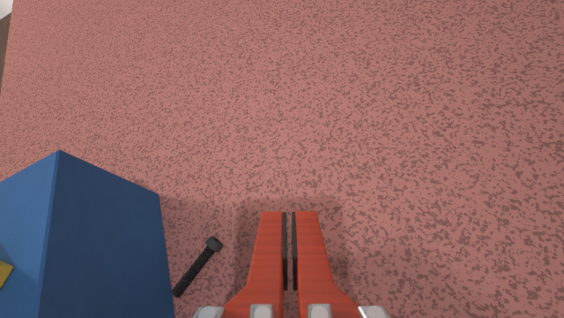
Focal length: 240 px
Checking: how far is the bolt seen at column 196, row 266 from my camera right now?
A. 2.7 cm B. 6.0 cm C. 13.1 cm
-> C.
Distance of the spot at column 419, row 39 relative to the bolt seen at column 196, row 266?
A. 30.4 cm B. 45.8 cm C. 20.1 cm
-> C.
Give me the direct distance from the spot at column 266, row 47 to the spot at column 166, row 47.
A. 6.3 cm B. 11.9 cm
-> B.
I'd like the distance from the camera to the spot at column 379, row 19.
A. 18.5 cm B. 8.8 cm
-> A.
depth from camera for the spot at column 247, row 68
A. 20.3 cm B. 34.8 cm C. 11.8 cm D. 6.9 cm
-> A.
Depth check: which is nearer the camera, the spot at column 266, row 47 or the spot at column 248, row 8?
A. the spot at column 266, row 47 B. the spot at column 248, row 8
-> A.
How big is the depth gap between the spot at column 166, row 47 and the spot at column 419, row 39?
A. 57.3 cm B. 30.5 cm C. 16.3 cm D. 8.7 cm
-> D.
